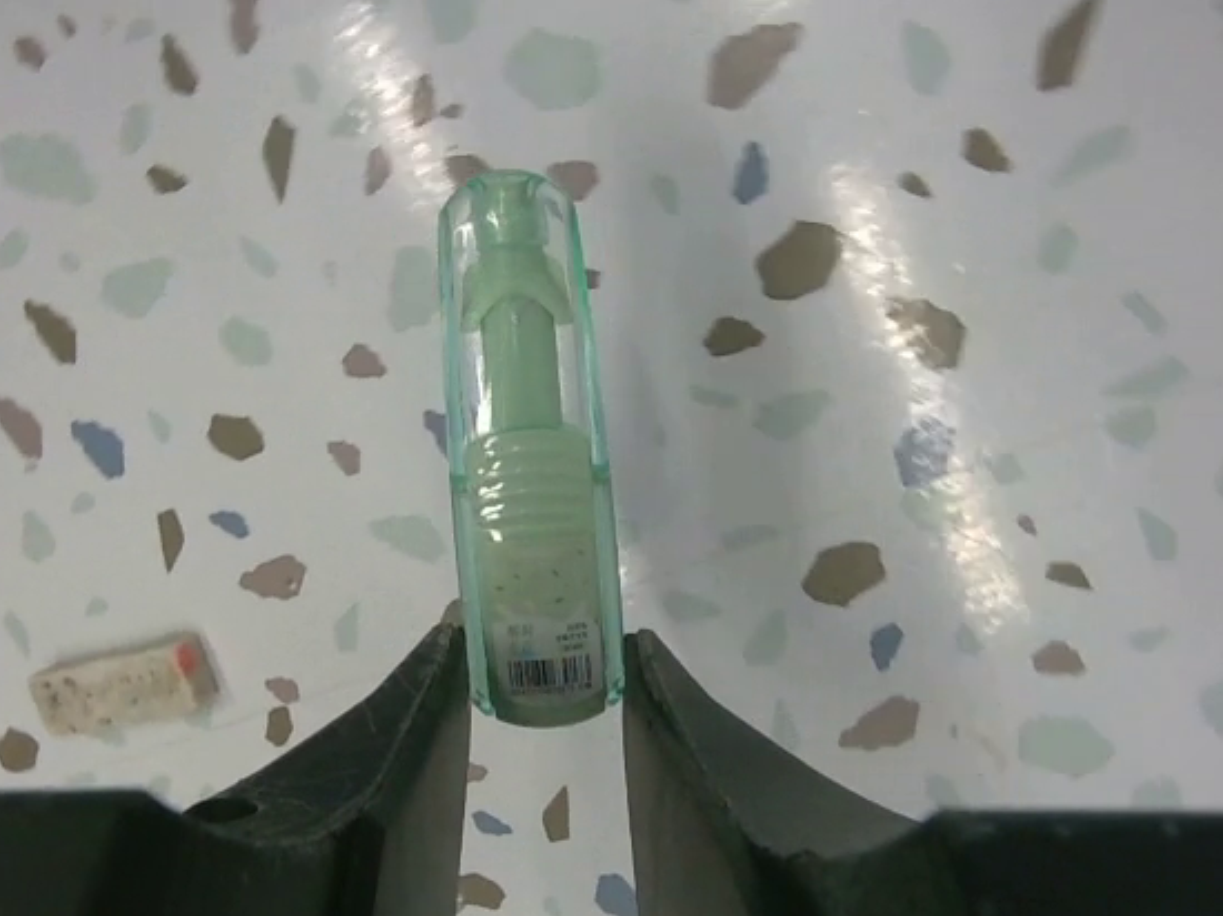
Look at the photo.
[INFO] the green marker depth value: 132 millimeters
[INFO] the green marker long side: 84 millimeters
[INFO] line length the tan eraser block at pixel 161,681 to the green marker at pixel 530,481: 161 millimeters
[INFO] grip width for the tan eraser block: 21 millimeters
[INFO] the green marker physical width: 24 millimeters
